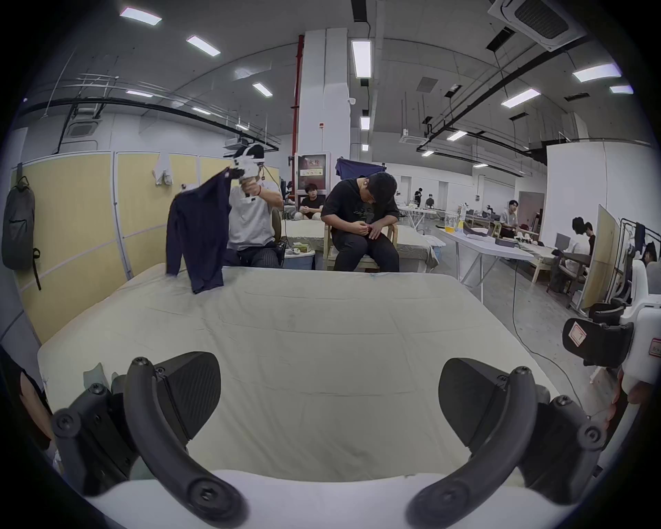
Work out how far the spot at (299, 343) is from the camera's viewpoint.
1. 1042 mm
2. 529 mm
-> 2
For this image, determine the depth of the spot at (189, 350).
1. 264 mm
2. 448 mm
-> 2
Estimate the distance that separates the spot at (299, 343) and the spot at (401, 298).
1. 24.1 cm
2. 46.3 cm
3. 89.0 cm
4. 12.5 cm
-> 2
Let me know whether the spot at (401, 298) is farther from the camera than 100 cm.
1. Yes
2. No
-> 2
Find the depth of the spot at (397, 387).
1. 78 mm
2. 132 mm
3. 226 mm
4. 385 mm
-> 4
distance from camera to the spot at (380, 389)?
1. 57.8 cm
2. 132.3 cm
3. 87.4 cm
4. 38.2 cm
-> 4
